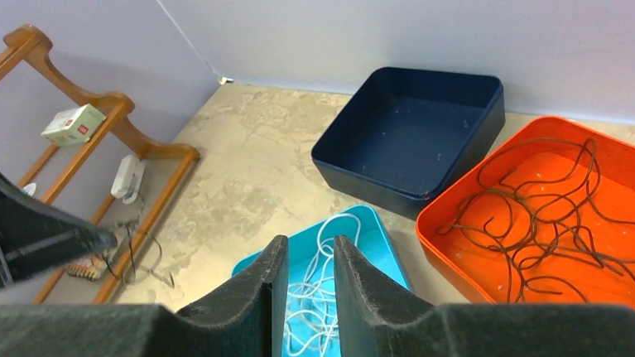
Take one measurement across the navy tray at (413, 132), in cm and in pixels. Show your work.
Physical span ≈ 20.0 cm
Edge pixels: (361, 199), (459, 74)
Span in pixels = √((459 − 361)² + (199 − 74)²) = 159 px
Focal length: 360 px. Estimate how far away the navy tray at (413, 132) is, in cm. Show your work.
Depth = focal length × physical span / span in pixels = 360 × 20.0 / 159 = 45.3 cm
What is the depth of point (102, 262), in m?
0.60
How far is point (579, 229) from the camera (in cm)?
33.5
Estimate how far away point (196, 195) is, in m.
0.64
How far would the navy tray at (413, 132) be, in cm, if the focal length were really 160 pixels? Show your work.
Depth = focal length × physical span / span in pixels = 160 × 20.0 / 159 = 20.1 cm
